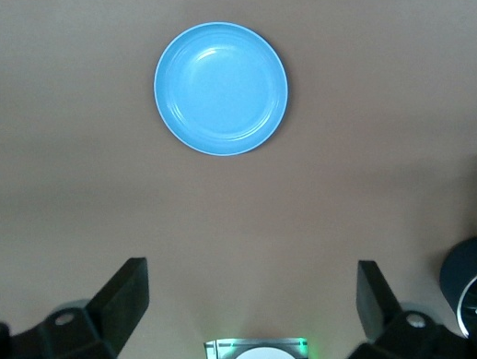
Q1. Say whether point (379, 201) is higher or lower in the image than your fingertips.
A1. higher

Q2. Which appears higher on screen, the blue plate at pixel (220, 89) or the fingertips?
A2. the blue plate at pixel (220, 89)

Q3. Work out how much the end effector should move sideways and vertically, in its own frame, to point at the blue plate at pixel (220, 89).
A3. left by 7.6 cm and up by 8.9 cm

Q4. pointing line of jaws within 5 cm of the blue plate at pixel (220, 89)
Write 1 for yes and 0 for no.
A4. 0

